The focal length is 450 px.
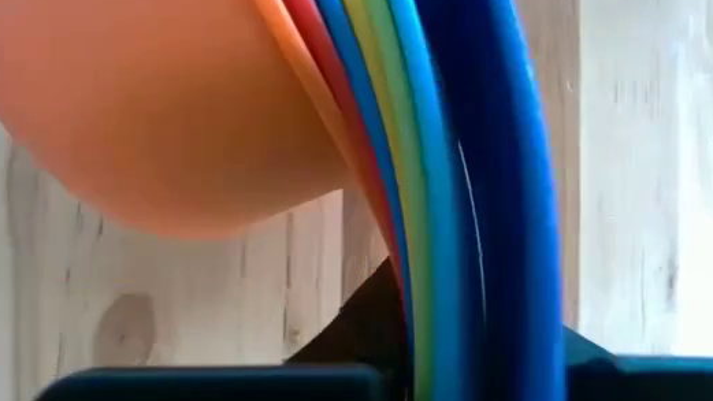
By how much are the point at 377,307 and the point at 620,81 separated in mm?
147

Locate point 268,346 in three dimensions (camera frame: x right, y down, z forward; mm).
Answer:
(-28, 47, 145)

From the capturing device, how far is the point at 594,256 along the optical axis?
0.160m

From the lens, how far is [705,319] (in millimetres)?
165

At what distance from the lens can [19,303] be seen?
0.137 metres

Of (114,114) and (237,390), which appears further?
(114,114)

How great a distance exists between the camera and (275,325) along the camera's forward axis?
0.477 ft

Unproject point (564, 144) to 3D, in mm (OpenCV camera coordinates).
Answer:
(78, -21, 159)

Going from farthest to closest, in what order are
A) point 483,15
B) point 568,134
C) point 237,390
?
point 568,134 > point 483,15 > point 237,390

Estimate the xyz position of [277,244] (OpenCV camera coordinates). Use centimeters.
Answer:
(-2.5, 1.4, 14.6)

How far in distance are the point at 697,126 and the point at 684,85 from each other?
0.017 metres

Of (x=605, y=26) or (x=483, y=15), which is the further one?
(x=605, y=26)

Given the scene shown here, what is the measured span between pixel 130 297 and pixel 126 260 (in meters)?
0.011

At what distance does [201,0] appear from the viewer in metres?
0.065

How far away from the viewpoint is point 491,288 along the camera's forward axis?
64 mm

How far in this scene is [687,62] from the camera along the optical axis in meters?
0.167

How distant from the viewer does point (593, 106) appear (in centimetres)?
16.1

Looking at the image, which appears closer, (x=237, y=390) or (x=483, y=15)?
(x=237, y=390)

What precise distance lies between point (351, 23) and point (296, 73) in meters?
0.011

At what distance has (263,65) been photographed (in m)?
0.068

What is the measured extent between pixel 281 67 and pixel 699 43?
0.609 ft

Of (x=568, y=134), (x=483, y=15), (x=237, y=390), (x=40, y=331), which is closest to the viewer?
(x=237, y=390)

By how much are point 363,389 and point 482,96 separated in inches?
1.66
